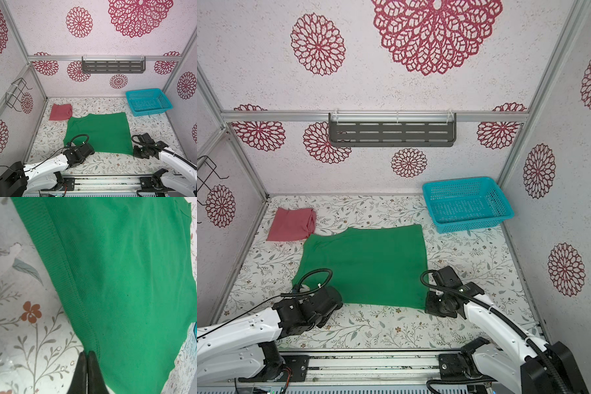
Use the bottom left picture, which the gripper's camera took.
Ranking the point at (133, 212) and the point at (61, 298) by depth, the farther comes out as the point at (133, 212).
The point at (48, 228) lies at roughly 9.5 centimeters from the camera.
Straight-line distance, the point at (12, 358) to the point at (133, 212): 19.9 centimeters.
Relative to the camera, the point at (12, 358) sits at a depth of 9.4 centimeters.
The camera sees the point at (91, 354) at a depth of 8.5 centimeters.
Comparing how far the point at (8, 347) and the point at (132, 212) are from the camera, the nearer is the point at (8, 347).
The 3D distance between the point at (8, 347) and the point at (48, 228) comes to 10.6 centimeters.
